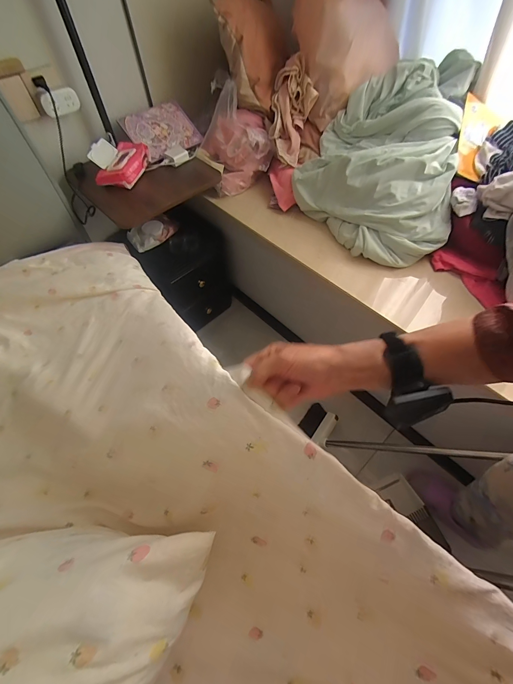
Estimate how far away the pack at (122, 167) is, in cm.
87.3
